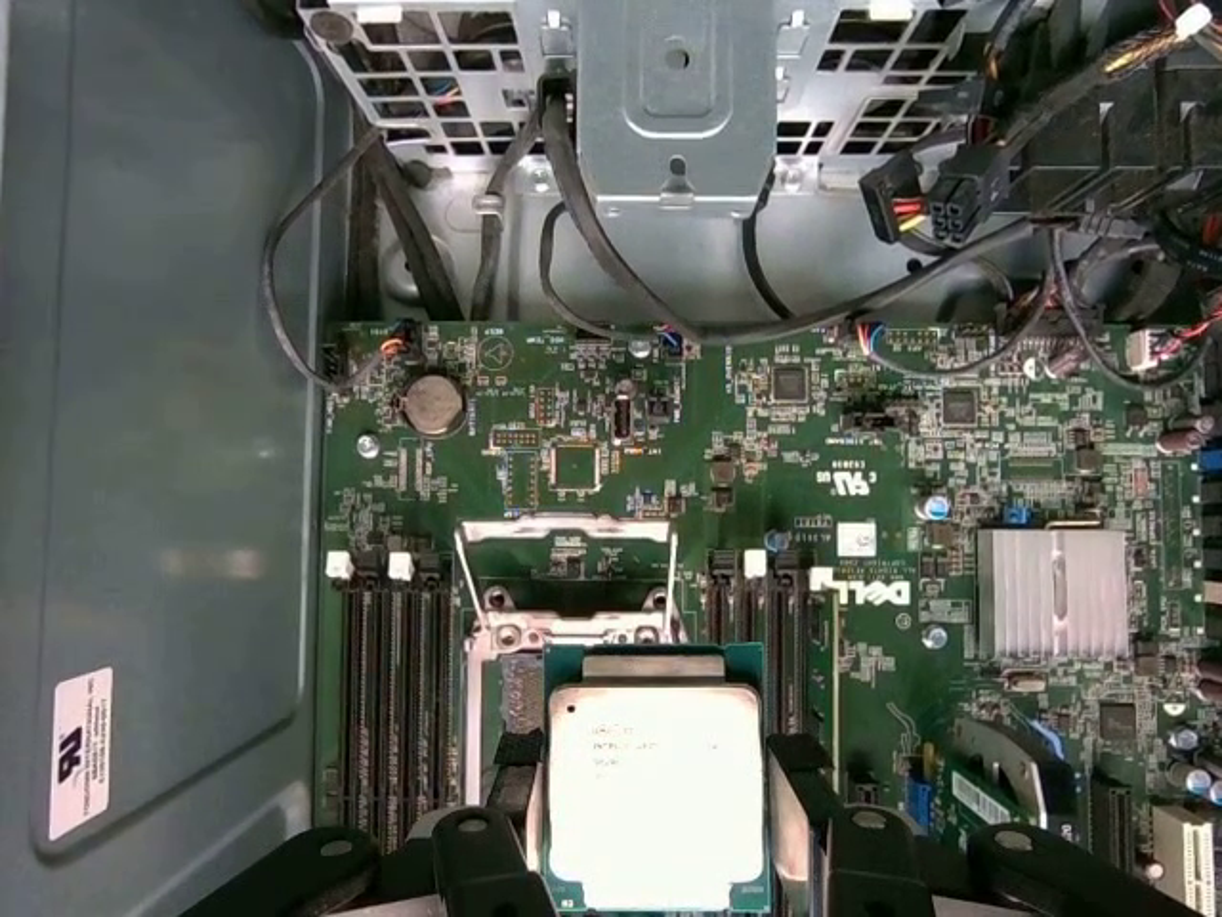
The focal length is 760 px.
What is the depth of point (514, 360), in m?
0.264
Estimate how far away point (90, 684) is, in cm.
15.4
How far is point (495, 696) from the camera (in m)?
0.256
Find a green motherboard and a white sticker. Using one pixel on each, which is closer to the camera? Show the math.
Green motherboard: at (850, 505), depth: about 25.8 cm
White sticker: at (83, 698), depth: about 15.1 cm
Compare the depths: 15.1 < 25.8
Closer to the camera: white sticker
